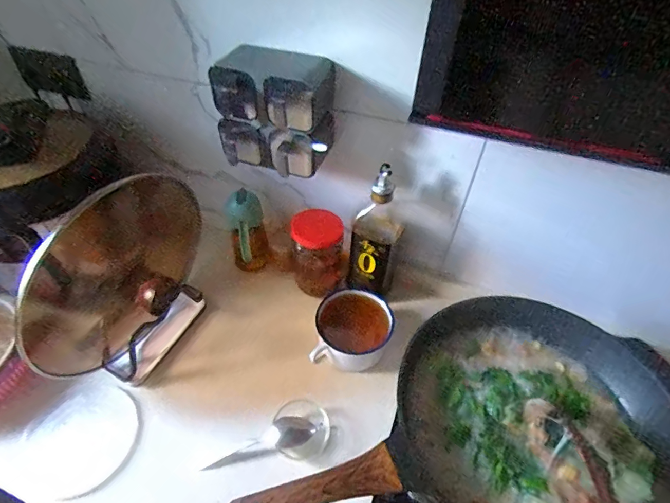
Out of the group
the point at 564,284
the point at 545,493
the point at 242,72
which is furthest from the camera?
the point at 564,284

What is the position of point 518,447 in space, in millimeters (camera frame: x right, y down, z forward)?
(241, 258, 538)

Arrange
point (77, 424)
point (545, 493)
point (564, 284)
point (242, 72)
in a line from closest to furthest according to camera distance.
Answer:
point (545, 493) < point (242, 72) < point (77, 424) < point (564, 284)

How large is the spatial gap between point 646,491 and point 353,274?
50.7cm

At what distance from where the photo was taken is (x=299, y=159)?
61.6 cm

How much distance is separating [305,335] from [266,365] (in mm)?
92

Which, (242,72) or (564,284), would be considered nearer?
(242,72)

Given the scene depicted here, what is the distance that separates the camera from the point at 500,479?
0.508 meters

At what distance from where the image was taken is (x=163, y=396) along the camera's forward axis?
2.304ft

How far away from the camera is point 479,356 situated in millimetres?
618

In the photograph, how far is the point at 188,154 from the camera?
765 millimetres

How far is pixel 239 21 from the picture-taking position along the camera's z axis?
0.706 meters

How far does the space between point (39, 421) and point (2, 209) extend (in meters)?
0.367

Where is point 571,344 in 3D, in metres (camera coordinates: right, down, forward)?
(0.357, 0.141, 0.622)

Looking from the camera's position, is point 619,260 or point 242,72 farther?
point 619,260

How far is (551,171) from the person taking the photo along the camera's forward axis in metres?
0.681

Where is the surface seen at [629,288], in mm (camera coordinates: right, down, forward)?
(516, 65, 727)

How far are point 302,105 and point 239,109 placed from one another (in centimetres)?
10.7

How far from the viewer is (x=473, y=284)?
2.583 ft

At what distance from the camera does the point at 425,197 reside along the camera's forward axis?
0.694 m

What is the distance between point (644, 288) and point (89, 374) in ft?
3.217

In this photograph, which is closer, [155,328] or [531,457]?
[531,457]

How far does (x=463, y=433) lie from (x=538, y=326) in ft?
0.720
